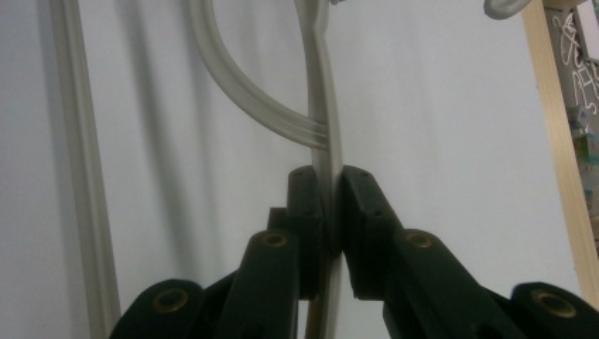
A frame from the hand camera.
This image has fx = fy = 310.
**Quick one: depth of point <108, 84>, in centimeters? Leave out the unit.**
17.0

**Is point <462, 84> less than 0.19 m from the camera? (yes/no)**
No

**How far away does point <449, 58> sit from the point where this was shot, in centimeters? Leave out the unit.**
28.8

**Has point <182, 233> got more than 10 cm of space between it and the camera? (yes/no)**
Yes

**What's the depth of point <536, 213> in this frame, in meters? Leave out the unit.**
0.308

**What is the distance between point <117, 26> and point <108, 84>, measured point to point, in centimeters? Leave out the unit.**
3.6

